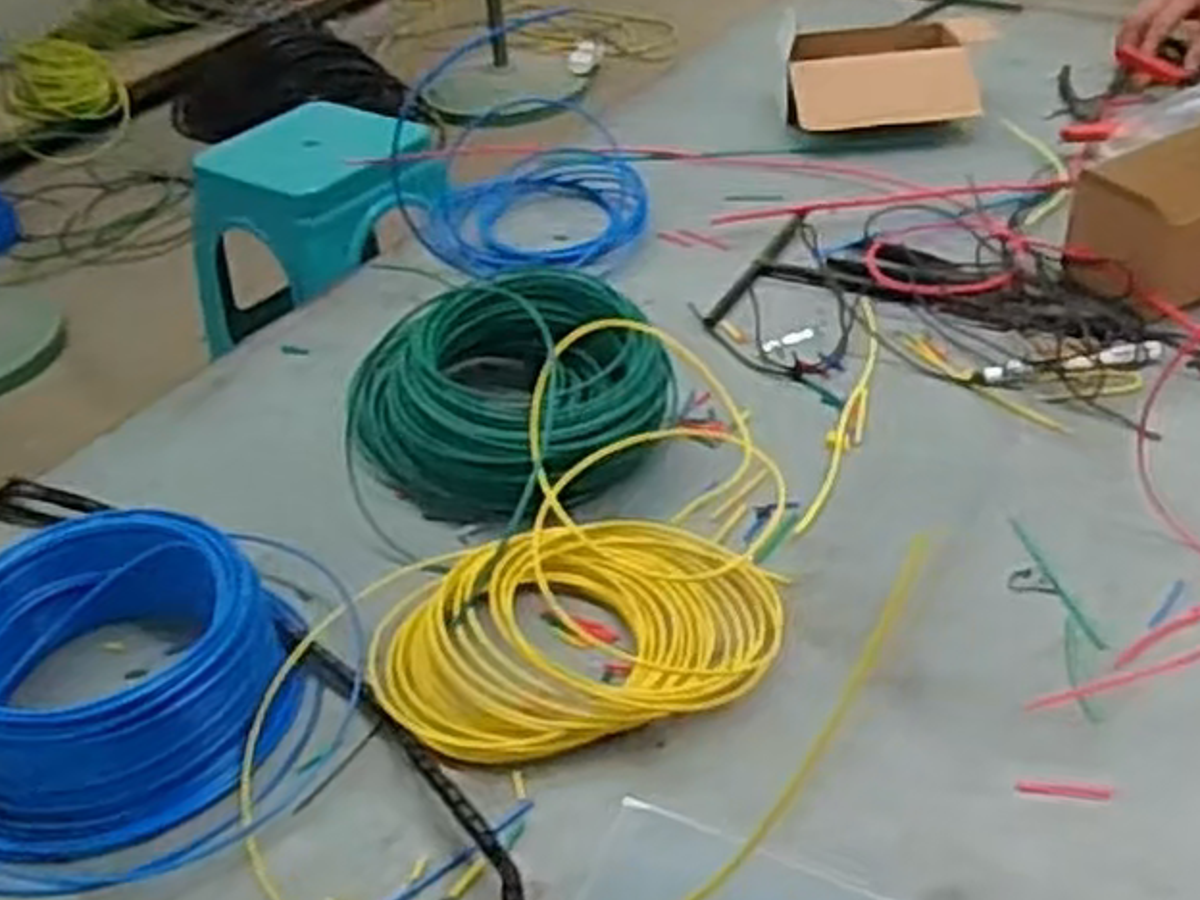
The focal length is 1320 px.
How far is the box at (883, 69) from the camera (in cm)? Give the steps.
Endpoints: (786, 87), (975, 68)
Physical size ≈ 19.5 cm
Size in pixels = √((975 - 786)² + (87 - 68)²) = 190 px
Distance from the camera = focal length × physical size / size in pixels = 1320 × 19.5 / 190 = 135.5 cm
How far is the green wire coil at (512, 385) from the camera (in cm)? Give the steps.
Endpoints: (345, 404), (678, 404)
Physical size ≈ 23.2 cm
Size in pixels = 678 - 345 = 333 px
Distance from the camera = focal length × physical size / size in pixels = 1320 × 23.2 / 333 = 92.0 cm
